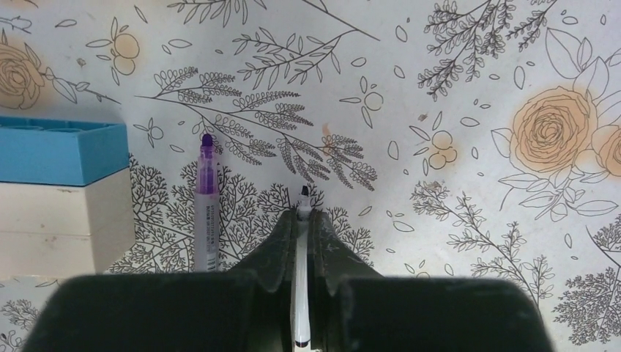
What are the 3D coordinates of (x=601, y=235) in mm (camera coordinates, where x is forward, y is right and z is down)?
(159, 148, 29)

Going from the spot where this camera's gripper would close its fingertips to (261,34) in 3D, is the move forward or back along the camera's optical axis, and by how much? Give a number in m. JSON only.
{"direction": "back", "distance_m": 0.020}

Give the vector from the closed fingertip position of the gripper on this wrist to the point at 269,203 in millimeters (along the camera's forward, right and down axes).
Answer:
(0, -18, -7)

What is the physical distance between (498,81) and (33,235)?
0.649 ft

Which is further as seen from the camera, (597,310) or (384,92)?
(597,310)

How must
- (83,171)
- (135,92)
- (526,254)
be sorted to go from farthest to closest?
(526,254), (135,92), (83,171)

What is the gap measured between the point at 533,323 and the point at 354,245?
127mm

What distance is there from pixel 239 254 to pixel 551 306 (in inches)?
6.71

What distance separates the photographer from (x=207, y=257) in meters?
0.144

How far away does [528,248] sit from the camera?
6.31 inches

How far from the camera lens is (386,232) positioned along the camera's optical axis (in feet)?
0.510

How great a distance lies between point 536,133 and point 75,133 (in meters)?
0.189

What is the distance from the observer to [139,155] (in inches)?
5.57

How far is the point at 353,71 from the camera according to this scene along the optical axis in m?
0.134

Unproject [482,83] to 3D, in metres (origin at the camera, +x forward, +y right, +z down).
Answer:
(0.137, 0.075, -0.042)

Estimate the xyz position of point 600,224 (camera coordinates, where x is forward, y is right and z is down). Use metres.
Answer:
(0.158, 0.146, 0.023)

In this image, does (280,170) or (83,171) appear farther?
(280,170)

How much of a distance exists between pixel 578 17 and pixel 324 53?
0.107 meters

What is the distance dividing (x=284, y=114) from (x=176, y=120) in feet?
0.156

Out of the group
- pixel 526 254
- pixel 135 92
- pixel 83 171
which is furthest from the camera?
pixel 526 254

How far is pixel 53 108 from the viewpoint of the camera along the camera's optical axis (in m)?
0.135

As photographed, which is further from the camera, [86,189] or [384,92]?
[384,92]

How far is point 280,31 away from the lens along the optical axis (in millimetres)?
129

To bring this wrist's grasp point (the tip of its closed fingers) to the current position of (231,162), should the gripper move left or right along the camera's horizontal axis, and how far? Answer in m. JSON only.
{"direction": "left", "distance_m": 0.034}

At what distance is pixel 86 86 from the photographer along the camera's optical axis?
0.133 metres

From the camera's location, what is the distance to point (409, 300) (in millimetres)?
32

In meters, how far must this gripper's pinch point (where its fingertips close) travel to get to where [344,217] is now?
0.018
